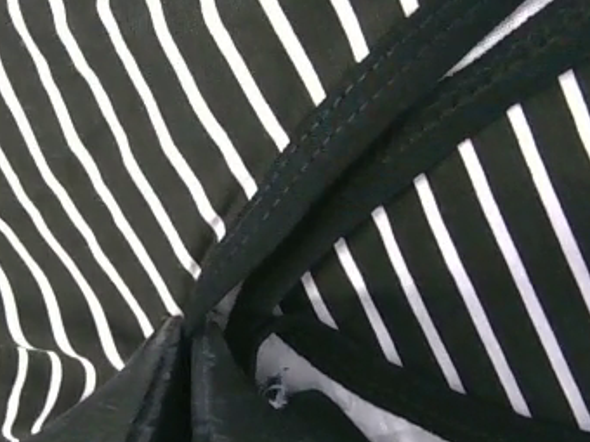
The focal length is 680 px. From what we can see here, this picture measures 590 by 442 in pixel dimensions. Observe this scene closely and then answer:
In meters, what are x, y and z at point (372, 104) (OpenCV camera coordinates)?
(0.014, -0.021, 0.127)

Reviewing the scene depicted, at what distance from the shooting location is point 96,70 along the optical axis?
142mm

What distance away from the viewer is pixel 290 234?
5.43 inches

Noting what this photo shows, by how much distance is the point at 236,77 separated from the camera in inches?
5.35

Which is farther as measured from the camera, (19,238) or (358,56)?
(19,238)

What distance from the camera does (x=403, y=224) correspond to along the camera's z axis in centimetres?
13.4

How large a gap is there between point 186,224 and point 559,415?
0.08 m

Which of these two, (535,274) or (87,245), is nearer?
(535,274)

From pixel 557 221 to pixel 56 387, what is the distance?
12.1cm

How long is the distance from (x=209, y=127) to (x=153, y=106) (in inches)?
0.51

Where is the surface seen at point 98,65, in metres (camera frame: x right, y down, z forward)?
(-0.042, -0.033, 0.142)

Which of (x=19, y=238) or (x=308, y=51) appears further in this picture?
(x=19, y=238)

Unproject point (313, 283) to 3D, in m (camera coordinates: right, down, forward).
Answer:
(0.003, 0.013, 0.142)

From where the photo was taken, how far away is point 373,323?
0.14m

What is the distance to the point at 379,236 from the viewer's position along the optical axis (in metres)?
0.14

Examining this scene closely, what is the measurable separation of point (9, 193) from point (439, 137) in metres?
0.10

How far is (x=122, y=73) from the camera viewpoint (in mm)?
141

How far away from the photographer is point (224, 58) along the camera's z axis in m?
0.14

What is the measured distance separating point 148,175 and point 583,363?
9.4 cm

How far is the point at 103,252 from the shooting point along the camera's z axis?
0.15 metres

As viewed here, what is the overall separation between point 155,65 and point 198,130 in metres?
0.02
